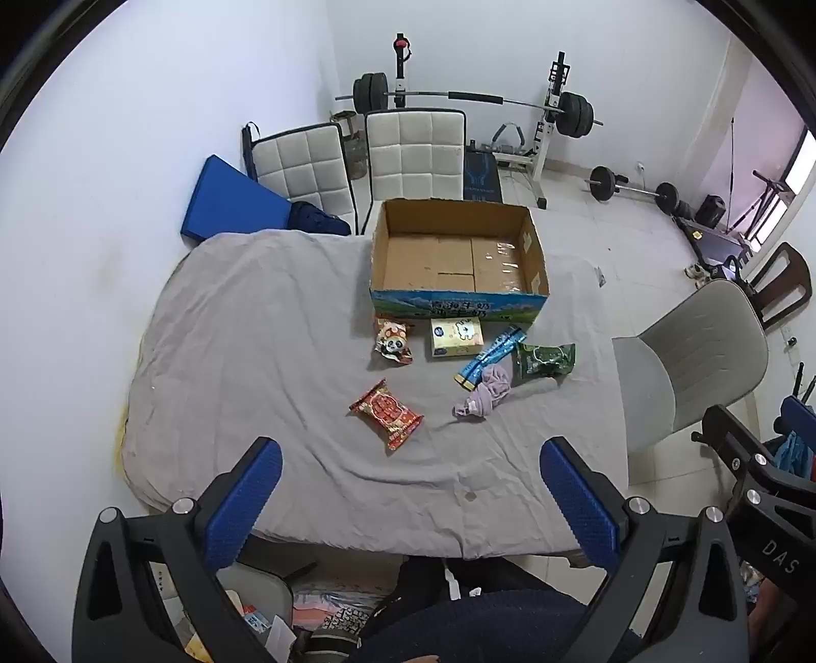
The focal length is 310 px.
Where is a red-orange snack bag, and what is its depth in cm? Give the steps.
Pixel: (378, 404)
Edge pixels: (366, 393), (409, 435)
Apparent size = sqrt((409 - 366)**2 + (435 - 393)**2) = 60 px
True size ~ 10.4 cm
Depth = focal length * true size / apparent size = 310 * 10.4 / 60 = 53.7 cm
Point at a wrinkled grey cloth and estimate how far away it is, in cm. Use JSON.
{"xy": [259, 337], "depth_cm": 60.1}
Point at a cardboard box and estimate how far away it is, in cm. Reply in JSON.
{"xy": [443, 258], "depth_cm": 67.5}
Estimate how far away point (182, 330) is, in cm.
60.5
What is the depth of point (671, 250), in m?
1.71
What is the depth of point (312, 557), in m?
0.96
